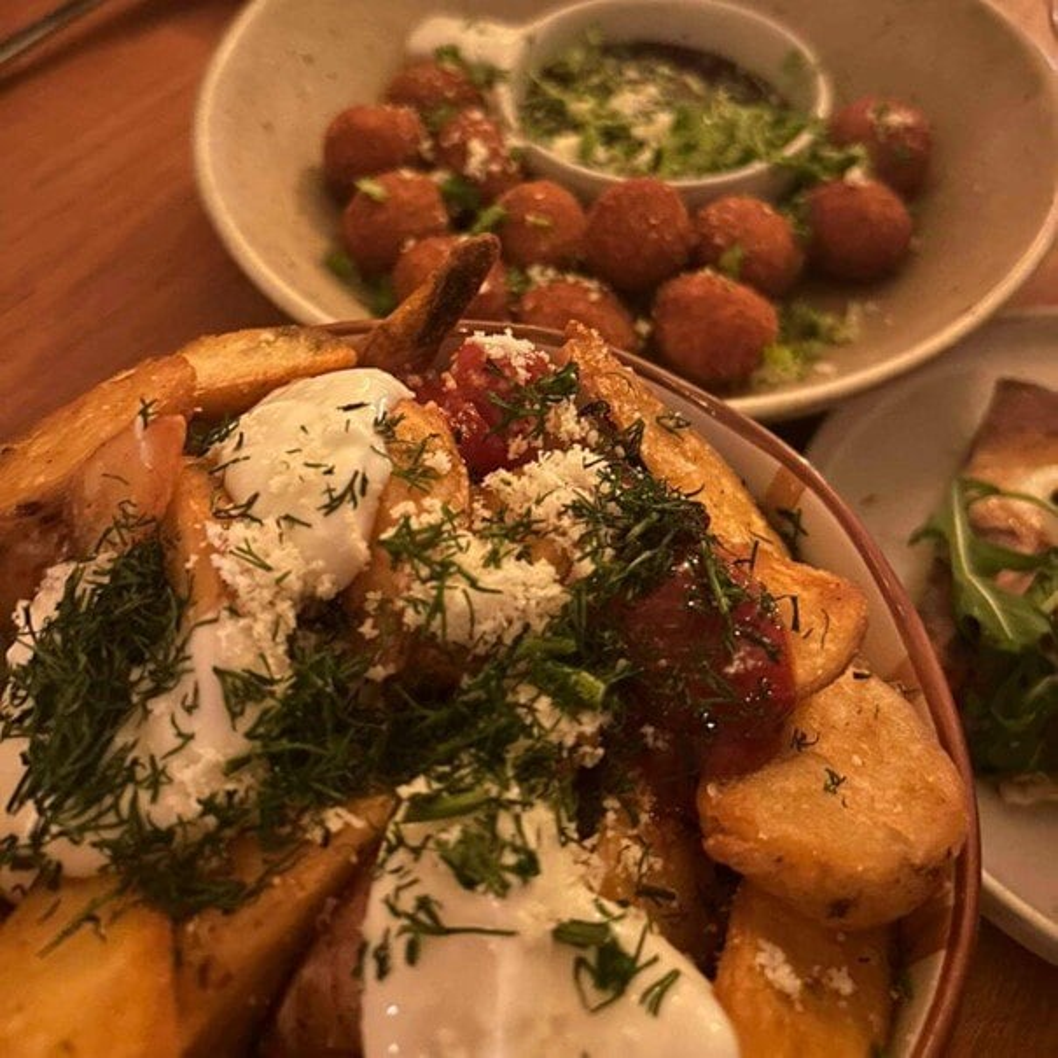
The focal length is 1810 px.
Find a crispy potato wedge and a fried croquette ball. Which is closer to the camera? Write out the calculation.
Crispy potato wedge: at (845, 810), depth ≈ 29.9 cm
Fried croquette ball: at (712, 327), depth ≈ 46.2 cm
Depths: 29.9 < 46.2
Answer: crispy potato wedge
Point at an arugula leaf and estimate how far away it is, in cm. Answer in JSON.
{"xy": [978, 576], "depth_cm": 42.3}
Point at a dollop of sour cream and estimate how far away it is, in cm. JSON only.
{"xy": [317, 466], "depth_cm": 30.9}
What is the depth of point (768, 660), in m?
0.303
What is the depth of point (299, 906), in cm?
28.6
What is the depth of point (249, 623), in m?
0.296
